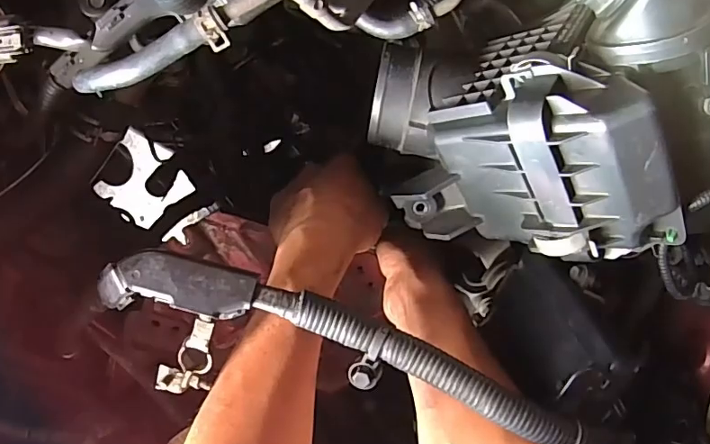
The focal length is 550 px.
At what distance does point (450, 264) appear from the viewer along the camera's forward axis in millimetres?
536

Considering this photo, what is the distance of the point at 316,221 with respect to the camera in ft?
1.257

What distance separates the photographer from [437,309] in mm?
407

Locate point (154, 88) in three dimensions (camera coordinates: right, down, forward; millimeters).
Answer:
(-148, -106, 395)

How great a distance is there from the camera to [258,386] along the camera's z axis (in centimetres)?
30.8

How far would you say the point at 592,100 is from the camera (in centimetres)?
28.8

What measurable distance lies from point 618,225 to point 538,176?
56 mm

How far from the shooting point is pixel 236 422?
29.2 cm

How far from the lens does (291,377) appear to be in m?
0.319

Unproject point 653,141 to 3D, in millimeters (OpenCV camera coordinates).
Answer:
(156, -47, 257)

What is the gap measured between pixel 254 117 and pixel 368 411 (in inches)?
13.78

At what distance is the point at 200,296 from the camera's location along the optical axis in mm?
293

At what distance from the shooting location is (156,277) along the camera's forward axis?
293mm

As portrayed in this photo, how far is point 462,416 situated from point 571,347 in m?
0.088

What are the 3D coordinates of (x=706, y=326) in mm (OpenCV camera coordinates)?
(295, 69, 385)
